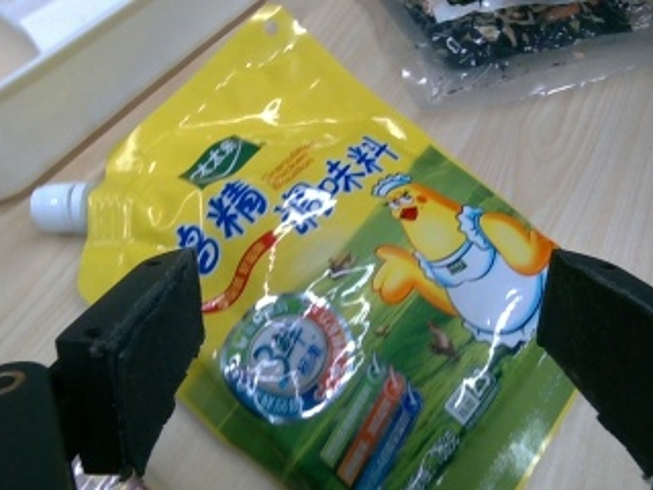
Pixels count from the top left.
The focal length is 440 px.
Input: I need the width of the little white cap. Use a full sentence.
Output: Measured across, the little white cap comes to 2.1 centimeters.
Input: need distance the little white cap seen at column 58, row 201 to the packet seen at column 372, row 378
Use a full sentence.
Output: The segment joining the little white cap seen at column 58, row 201 and the packet seen at column 372, row 378 has a length of 13.7 centimeters.
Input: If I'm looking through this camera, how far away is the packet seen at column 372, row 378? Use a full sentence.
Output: The distance from the camera to the packet seen at column 372, row 378 is 13.8 centimeters.
